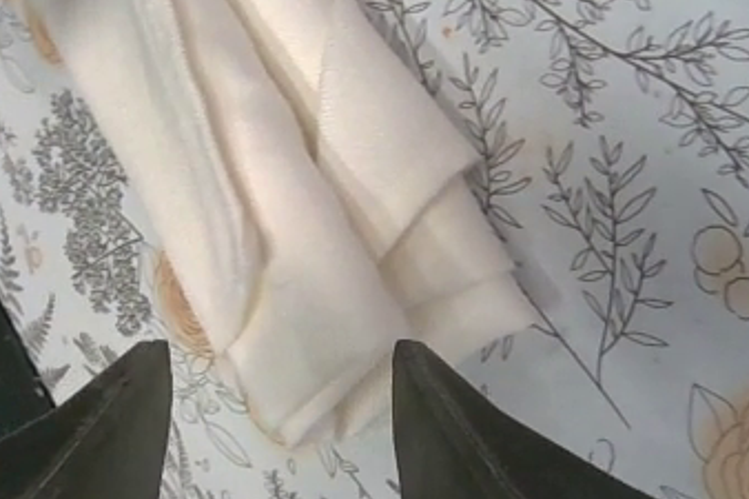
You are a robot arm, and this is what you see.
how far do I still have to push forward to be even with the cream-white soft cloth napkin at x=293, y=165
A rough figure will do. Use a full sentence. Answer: To be level with the cream-white soft cloth napkin at x=293, y=165, the gripper must still advance 2 in.
